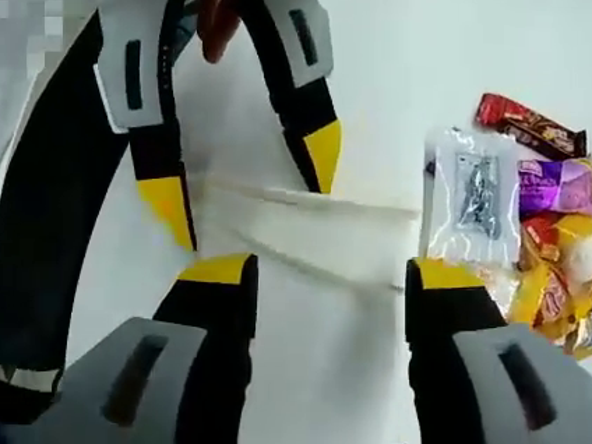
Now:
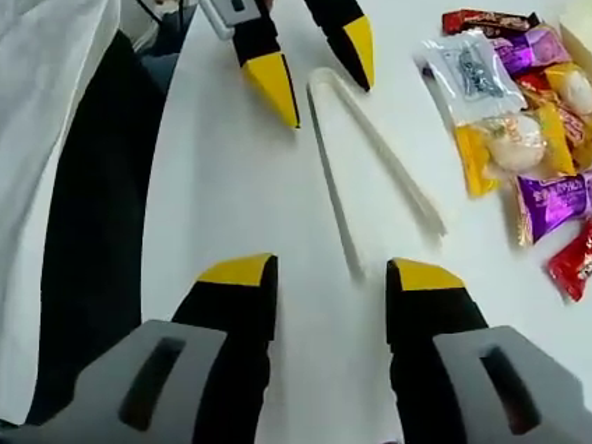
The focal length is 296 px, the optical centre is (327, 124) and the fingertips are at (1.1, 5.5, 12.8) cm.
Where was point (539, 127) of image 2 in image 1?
[515, 295]
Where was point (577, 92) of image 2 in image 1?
[581, 259]
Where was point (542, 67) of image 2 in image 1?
[560, 215]
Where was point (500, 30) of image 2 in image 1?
[539, 142]
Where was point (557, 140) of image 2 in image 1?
[526, 315]
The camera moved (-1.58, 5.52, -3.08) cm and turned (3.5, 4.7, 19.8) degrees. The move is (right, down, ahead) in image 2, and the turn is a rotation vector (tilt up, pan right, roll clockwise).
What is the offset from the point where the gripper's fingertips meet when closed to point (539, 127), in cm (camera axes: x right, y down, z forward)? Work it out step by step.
Match in image 1: (515, 295)
Lens distortion: too large to triangulate
Depth by eye ≈ 14.1 cm
Right of the camera ≈ 12.5 cm
Down from the camera ≈ 0.2 cm
From the fingertips = (right, down, depth) - fingertips = (12.5, 0.2, 14.1) - (1.1, 5.5, 12.8) = (11.4, -5.3, 1.3) cm
Between the fingers? no
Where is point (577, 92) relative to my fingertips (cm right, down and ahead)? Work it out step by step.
Match in image 1: (581, 259)
Lens distortion: too large to triangulate
Depth by eye ≈ 15.0 cm
Right of the camera ≈ 17.4 cm
Down from the camera ≈ -2.2 cm
From the fingertips = (right, down, depth) - fingertips = (17.4, -2.2, 15.0) - (1.1, 5.5, 12.8) = (16.3, -7.7, 2.2) cm
Between the fingers? no
